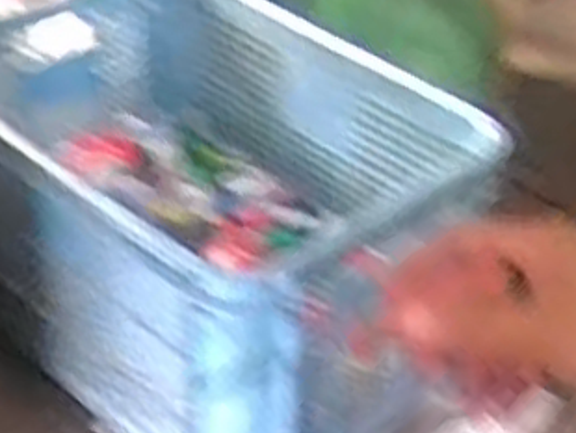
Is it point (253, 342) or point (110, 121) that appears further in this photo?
point (110, 121)

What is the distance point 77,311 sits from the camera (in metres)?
1.074

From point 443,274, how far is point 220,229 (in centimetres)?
79.8

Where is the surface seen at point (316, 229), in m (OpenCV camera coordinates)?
(0.032, 0.015, 1.253)

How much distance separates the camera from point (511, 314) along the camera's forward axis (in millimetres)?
457

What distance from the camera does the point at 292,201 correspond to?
4.225 feet

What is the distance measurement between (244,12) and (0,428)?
1.632 ft

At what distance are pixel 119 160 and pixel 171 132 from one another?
0.262 feet

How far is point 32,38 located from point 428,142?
1.656 ft

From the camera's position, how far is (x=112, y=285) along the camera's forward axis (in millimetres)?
1003

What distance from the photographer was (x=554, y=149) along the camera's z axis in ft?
4.772

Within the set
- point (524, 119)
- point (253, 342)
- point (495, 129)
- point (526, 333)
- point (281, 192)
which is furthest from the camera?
point (524, 119)

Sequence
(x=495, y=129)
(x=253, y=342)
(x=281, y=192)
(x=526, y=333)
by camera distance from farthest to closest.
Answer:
1. (x=281, y=192)
2. (x=495, y=129)
3. (x=253, y=342)
4. (x=526, y=333)

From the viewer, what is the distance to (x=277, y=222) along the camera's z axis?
1.272 metres

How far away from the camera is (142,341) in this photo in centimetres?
100.8

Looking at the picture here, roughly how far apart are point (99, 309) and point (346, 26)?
0.535 m

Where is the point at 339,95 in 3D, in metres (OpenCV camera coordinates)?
(0.054, -0.124, 1.182)

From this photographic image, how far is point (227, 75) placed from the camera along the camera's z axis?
1294 mm

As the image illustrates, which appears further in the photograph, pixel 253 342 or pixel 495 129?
pixel 495 129

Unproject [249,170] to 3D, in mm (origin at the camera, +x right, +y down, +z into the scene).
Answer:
(-44, -53, 1331)

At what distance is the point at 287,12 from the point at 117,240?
0.361m

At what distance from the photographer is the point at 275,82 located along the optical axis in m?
1.247
